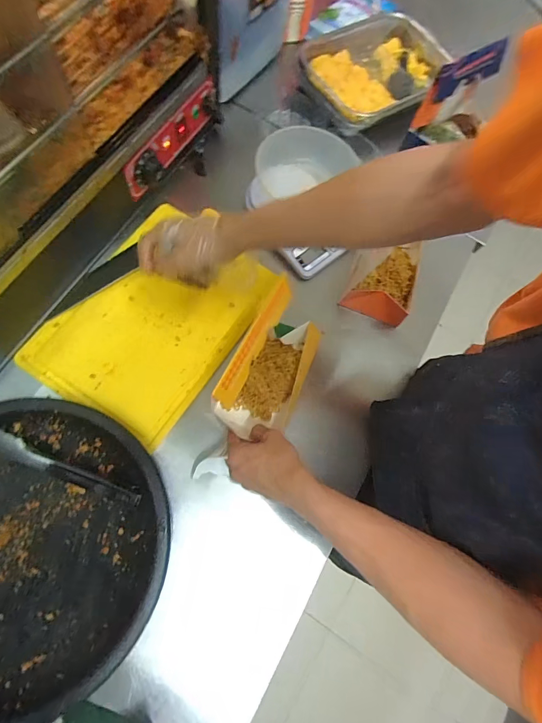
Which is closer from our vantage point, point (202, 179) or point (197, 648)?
point (197, 648)

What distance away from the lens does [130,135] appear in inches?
19.67

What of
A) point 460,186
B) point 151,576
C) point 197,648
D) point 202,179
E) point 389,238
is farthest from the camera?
point 202,179

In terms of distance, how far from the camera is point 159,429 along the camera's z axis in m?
0.516

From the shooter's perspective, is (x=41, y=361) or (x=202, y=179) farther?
(x=202, y=179)

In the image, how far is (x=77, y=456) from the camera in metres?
0.478

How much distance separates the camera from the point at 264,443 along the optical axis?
1.448ft

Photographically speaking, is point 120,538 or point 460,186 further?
point 120,538

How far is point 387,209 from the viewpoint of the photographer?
340 mm

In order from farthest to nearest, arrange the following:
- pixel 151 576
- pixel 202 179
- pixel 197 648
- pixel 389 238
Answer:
pixel 202 179 → pixel 197 648 → pixel 151 576 → pixel 389 238

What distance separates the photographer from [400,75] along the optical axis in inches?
28.80

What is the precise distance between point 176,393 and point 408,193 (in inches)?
15.33

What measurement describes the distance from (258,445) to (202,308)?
0.244 metres

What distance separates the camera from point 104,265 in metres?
0.591

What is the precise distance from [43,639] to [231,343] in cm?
43.0

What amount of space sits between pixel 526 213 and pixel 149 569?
1.693 feet

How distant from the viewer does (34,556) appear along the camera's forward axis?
44.7cm

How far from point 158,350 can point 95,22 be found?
454 mm

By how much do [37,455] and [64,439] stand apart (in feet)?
0.133

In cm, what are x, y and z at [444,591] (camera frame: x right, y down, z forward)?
(13.2, 17.6, 27.7)

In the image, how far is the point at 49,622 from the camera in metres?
0.424

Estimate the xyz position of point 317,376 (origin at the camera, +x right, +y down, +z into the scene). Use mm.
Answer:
(74, 25, 575)

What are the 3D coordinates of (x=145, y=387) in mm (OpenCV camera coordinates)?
(-184, 38, 530)
